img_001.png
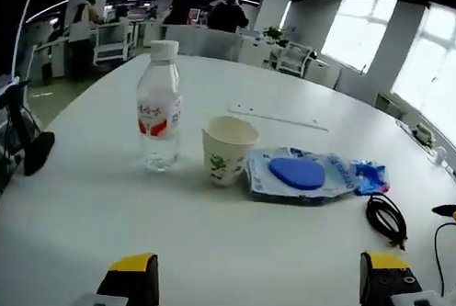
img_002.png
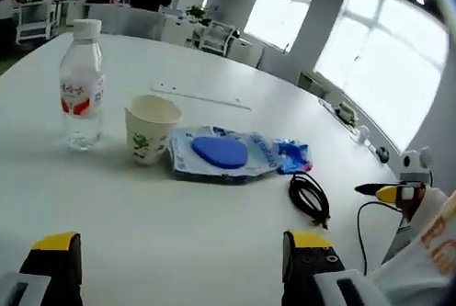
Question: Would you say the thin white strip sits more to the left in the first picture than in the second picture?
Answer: No.

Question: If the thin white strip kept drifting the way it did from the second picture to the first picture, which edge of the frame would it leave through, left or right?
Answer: Right.

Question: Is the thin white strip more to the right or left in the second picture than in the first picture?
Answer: Left.

